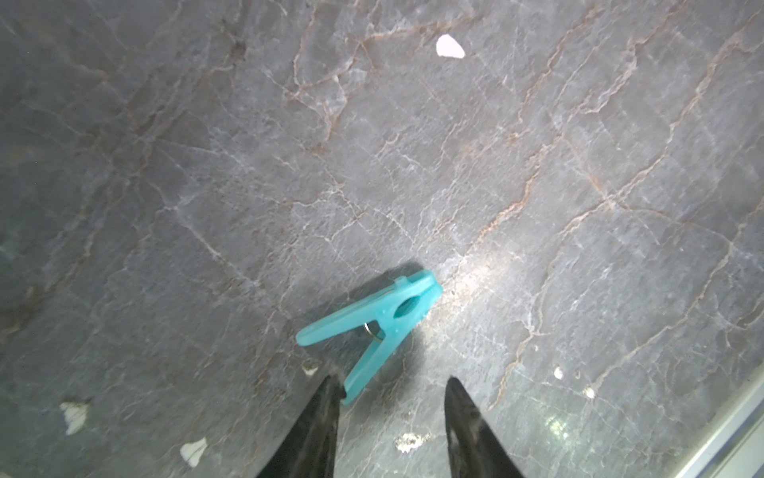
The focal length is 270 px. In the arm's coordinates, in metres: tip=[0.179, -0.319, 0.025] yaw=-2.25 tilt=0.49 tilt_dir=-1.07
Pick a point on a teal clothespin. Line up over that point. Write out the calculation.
Teal clothespin: pixel (388, 309)
Where the gripper would land: (381, 367)
Offset right in the picture ≈ 0.001 m
Offset up in the picture ≈ 0.025 m
Picture right, in the arm's axes = (cos(yaw), sin(yaw)) = (cos(-2.25), sin(-2.25)) = (-0.628, -0.778)
Picture up, in the arm's axes = (-sin(yaw), cos(yaw)) = (0.778, -0.628)
Move = offset right × picture right + offset up × picture up = 0.001 × (-0.628, -0.778) + 0.025 × (0.778, -0.628) = (0.019, -0.016) m
Target = tip + move = (0.179, -0.319) + (0.019, -0.016) = (0.198, -0.335) m
Distance to move = √(0.019² + (-0.016)²) = 0.025 m
Lined up already (within 0.02 m)? 0.025 ≥ 0.02, so no
